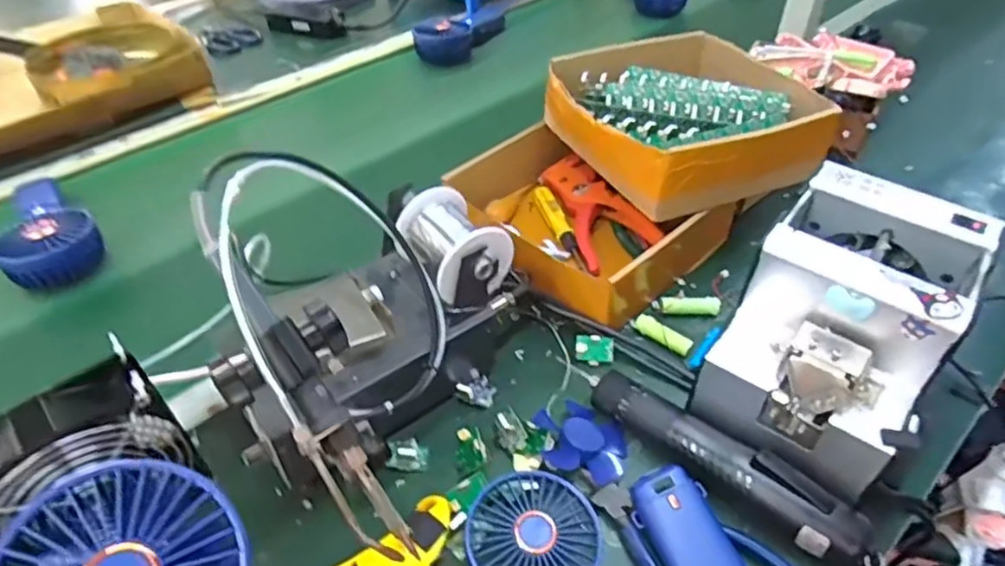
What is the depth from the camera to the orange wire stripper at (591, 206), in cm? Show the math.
Opposite edges: (544, 170), (600, 273)
Real size parallel to the image plane ≈ 12.0 cm
Apparent size = √((600 - 544)² + (273 - 170)²) = 117 px
Focal length ≈ 650 px
Depth = focal length × real size / apparent size = 650 × 12.0 / 117 = 66.7 cm
